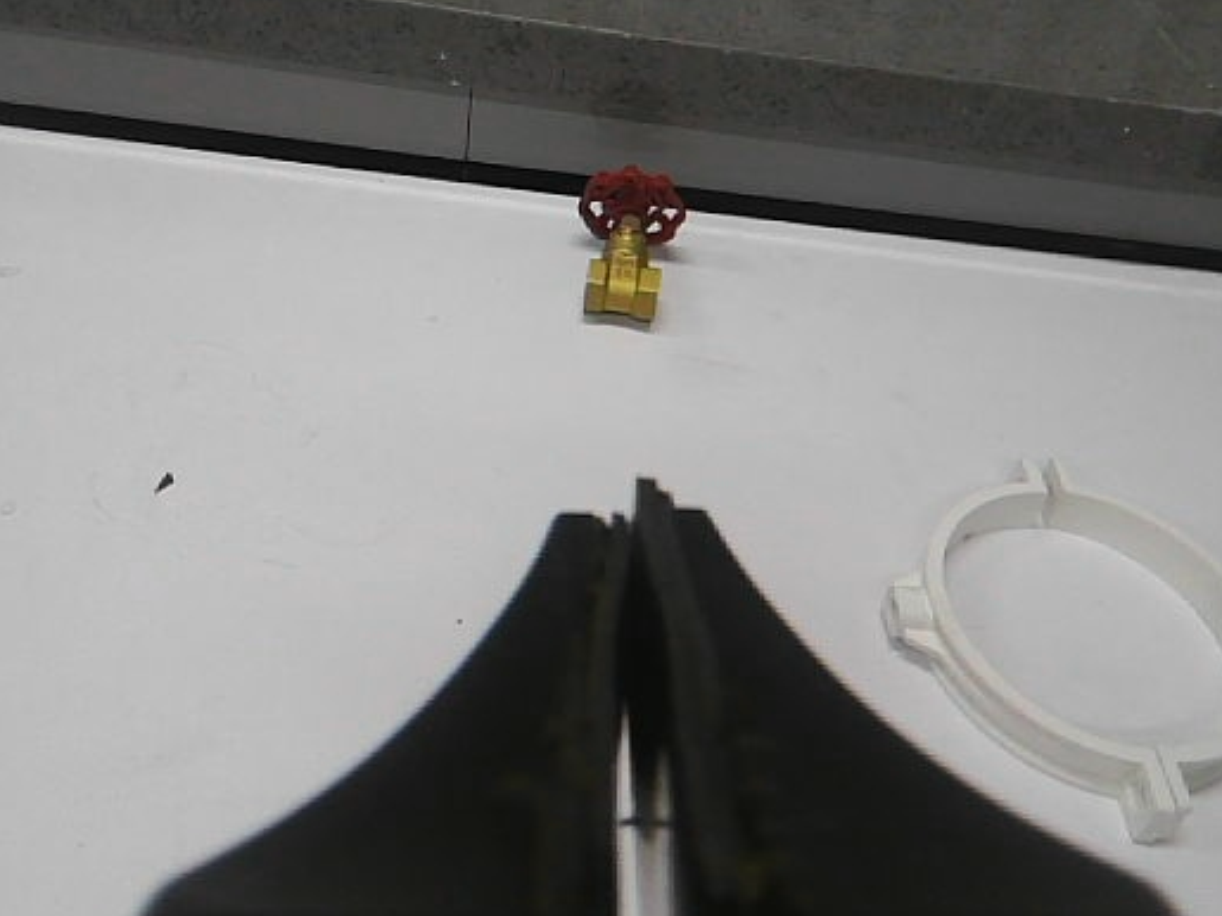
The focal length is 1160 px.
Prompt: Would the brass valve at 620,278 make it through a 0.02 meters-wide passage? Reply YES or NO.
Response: NO

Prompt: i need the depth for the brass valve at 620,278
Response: 0.531 meters

